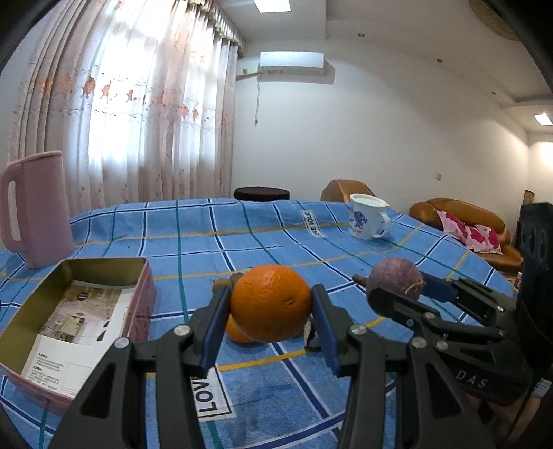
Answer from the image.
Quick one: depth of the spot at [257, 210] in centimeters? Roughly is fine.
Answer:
48
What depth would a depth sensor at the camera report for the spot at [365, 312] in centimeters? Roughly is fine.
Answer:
23
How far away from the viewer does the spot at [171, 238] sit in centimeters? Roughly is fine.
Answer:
39
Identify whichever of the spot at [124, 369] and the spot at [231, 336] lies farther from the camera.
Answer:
spot at [231, 336]
